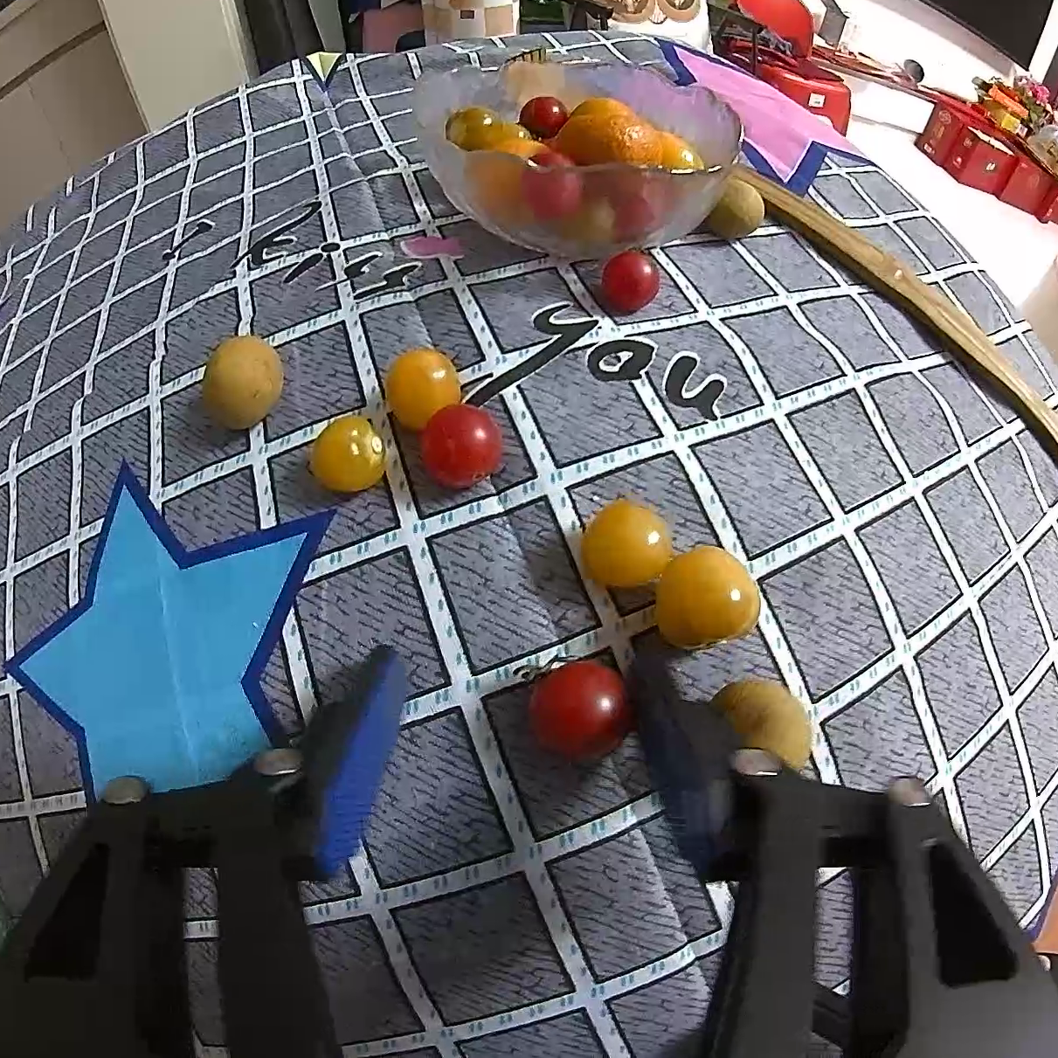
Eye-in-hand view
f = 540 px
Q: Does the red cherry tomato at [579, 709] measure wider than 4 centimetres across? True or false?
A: False
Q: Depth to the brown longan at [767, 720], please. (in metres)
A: 0.098 metres
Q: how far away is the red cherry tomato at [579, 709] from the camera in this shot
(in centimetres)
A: 10.5 centimetres
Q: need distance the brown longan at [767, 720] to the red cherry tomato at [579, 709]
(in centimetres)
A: 4.0 centimetres
